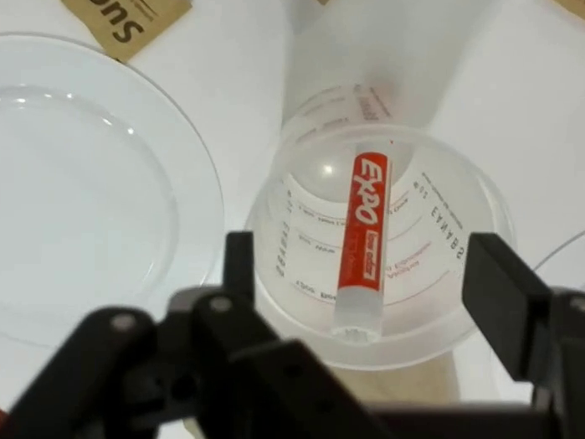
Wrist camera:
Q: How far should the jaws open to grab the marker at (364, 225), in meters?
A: 0.015 meters
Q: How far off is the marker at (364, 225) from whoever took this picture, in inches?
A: 9.5 inches
